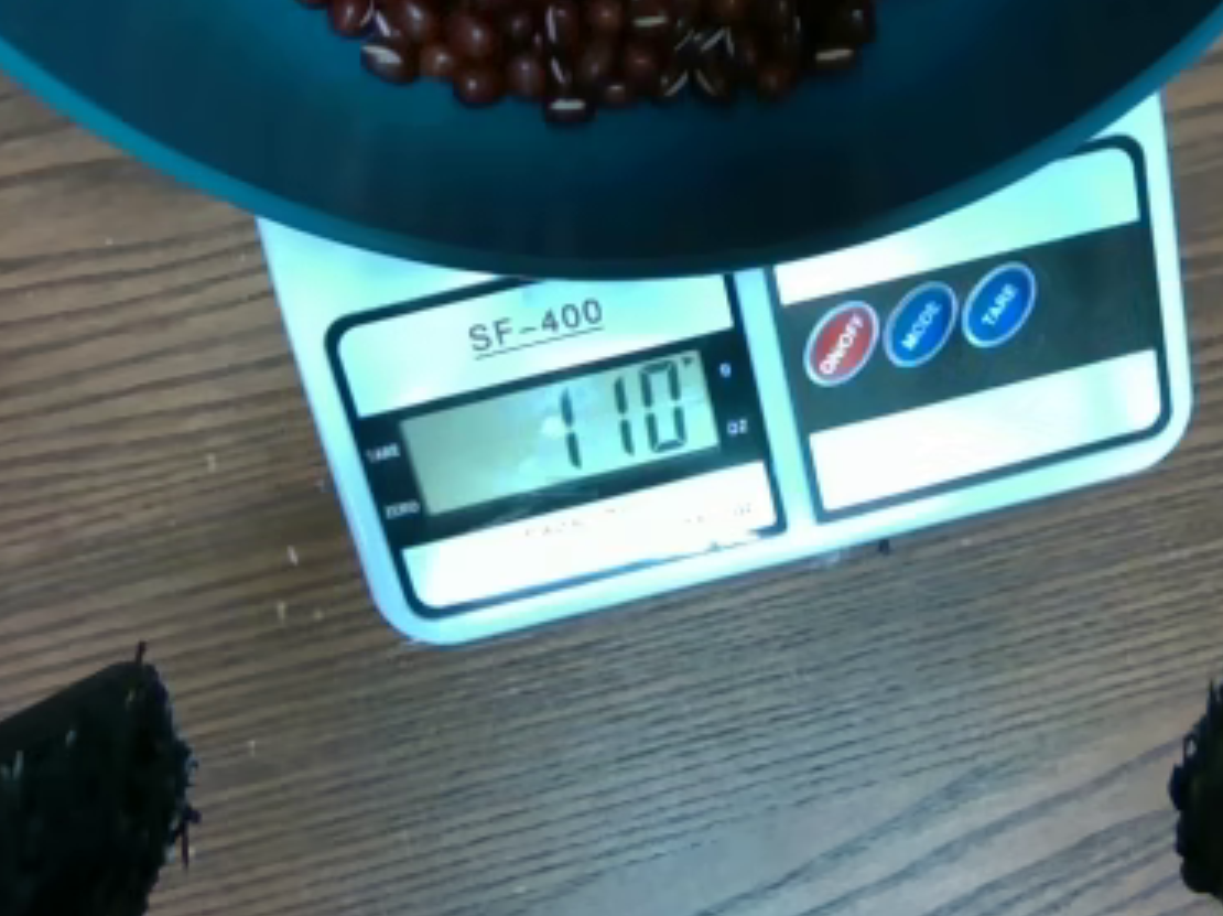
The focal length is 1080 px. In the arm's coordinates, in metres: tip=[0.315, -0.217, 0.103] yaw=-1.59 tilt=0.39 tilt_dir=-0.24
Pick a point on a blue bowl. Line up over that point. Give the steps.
Blue bowl: at (41, 34)
Where the gripper would land: (654, 501)
Gap right in the image ~ -0.061 m
Gap up in the image ~ 0.062 m
Image right, in the arm's axes = (cos(yaw), sin(yaw)) = (cos(-1.59), sin(-1.59)) = (-0.019, -1.000)
Image up, in the arm's axes = (-sin(yaw), cos(yaw)) = (1.000, -0.019)
Move = gap right * image right + gap up * image up = -0.061 * (-0.019, -1.000) + 0.062 * (1.000, -0.019) = (0.063, 0.060) m
New position = tip + move = (0.315, -0.217) + (0.063, 0.060) = (0.378, -0.157) m
Length of the move = sqrt(0.063**2 + 0.060**2) = 0.087 m
Lined up before the move (within 0.02 m)? 0.087 >= 0.02, so no
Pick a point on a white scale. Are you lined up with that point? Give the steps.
White scale: at (973, 428)
Where the gripper would land: (654, 501)
Gap right in the image ~ 0.057 m
Gap up in the image ~ 0.013 m
Image right, in the arm's axes = (cos(yaw), sin(yaw)) = (cos(-1.59), sin(-1.59)) = (-0.019, -1.000)
Image up, in the arm's axes = (-sin(yaw), cos(yaw)) = (1.000, -0.019)
Move = gap right * image right + gap up * image up = 0.057 * (-0.019, -1.000) + 0.013 * (1.000, -0.019) = (0.012, -0.057) m
New position = tip + move = (0.315, -0.217) + (0.012, -0.057) = (0.327, -0.274) m
Length of the move = sqrt(0.012**2 + (-0.057)**2) = 0.058 m
Lined up (within 0.02 m)? 0.058 >= 0.02, so no
